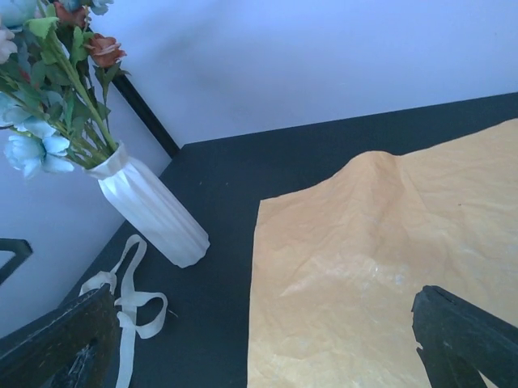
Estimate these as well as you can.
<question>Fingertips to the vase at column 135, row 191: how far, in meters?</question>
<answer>approx. 0.413 m</answer>
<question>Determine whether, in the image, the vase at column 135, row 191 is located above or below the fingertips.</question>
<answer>above</answer>
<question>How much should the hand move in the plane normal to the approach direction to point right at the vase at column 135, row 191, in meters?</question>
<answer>0.186 m to the left / 0.128 m down</answer>
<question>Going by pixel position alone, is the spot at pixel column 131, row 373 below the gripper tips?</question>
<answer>yes</answer>
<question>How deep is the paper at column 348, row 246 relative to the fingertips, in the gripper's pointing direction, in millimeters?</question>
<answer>approx. 285 mm</answer>
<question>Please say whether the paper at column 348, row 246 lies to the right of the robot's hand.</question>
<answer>yes</answer>
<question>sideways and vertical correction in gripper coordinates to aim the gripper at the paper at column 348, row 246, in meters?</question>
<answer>0.117 m to the right / 0.179 m down</answer>
